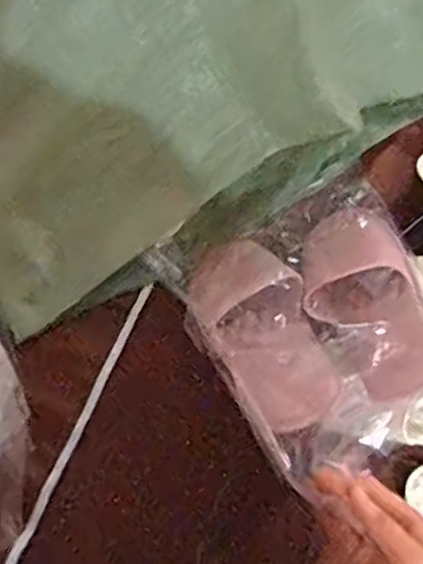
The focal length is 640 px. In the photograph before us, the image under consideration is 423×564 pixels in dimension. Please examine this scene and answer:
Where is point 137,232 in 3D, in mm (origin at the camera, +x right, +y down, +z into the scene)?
(-77, -54, 680)

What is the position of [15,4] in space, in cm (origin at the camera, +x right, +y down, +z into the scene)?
(-18.2, -25.8, 58.9)

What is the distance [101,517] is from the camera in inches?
25.40

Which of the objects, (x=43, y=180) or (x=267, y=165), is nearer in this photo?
(x=43, y=180)

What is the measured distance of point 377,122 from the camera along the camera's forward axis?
724 millimetres

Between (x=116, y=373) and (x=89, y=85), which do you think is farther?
(x=116, y=373)

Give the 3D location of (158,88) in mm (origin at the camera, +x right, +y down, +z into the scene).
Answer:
(-53, -193, 629)

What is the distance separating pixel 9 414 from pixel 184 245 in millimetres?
246

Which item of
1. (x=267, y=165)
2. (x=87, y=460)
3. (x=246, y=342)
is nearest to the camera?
(x=246, y=342)

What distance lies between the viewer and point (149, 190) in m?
0.67

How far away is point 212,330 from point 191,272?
0.11 metres

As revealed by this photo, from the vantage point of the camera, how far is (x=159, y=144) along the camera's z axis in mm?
657

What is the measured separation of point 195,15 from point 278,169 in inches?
8.38

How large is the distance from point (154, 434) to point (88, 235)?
0.701 ft

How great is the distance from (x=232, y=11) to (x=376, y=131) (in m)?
0.24

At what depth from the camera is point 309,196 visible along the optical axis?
715mm

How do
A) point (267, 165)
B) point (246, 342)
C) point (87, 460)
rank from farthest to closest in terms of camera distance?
point (267, 165) → point (87, 460) → point (246, 342)

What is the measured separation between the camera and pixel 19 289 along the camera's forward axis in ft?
2.24

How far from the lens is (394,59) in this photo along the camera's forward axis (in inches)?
27.58

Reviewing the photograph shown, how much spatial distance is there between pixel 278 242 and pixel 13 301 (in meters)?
0.28

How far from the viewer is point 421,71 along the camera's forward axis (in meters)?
0.71

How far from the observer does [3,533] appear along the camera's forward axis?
0.65 m

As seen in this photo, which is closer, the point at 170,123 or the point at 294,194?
the point at 170,123
